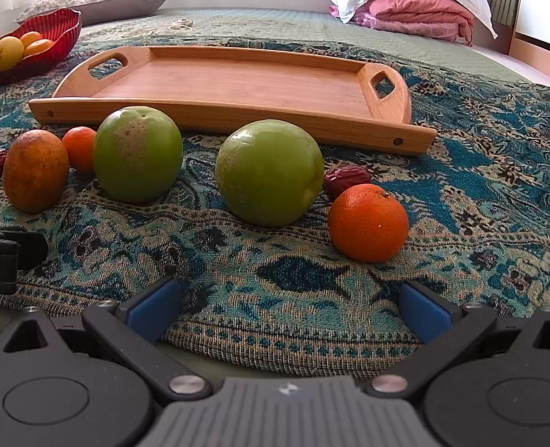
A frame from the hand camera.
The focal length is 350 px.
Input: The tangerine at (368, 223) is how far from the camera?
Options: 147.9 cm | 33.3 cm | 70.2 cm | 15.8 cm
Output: 15.8 cm
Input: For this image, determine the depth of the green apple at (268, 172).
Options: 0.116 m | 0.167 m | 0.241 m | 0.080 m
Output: 0.167 m
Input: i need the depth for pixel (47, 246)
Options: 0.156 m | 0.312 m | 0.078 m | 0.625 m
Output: 0.156 m
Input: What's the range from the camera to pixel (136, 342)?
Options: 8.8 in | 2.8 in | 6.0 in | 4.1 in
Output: 2.8 in
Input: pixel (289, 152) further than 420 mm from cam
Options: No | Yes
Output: No
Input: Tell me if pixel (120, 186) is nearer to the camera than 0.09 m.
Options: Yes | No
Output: No
